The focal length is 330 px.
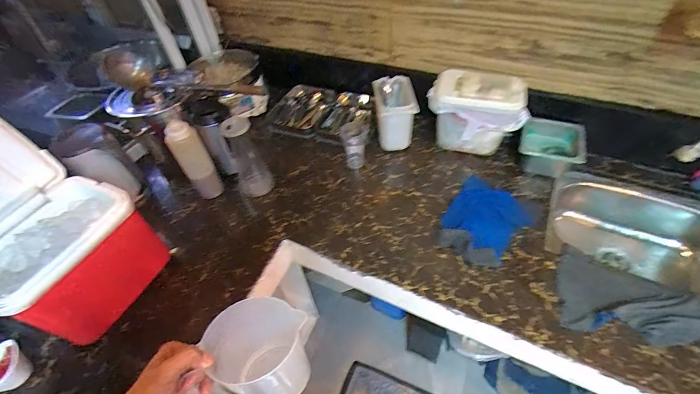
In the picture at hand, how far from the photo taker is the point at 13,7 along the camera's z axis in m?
1.261

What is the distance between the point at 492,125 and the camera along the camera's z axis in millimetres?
978

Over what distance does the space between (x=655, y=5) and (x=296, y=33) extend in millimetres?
1027

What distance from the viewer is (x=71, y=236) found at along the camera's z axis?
68.2cm

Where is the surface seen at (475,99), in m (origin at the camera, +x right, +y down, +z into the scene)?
(0.356, -0.276, 0.935)

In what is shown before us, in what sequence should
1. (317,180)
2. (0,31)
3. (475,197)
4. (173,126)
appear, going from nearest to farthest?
(173,126), (475,197), (317,180), (0,31)

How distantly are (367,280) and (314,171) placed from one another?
1.370ft

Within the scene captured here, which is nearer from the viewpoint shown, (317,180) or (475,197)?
(475,197)

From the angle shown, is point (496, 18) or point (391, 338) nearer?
point (496, 18)

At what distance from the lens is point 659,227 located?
96.7 centimetres

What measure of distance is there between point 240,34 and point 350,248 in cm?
103.5

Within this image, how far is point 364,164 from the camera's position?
1097mm

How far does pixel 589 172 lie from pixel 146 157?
1401 mm

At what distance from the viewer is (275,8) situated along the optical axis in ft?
3.918

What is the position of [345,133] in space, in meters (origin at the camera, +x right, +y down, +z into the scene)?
(-0.014, -0.201, 1.047)

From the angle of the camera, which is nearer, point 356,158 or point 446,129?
point 446,129

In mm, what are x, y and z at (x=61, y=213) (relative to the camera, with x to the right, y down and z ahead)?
(-645, 38, 736)

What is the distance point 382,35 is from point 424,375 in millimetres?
1308

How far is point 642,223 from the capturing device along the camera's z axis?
98.4cm

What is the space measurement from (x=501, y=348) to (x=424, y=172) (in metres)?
0.533

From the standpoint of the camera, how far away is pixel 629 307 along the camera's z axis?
73.7cm

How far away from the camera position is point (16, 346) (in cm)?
71.3

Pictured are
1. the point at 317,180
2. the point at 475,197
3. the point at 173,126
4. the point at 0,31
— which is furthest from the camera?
the point at 0,31
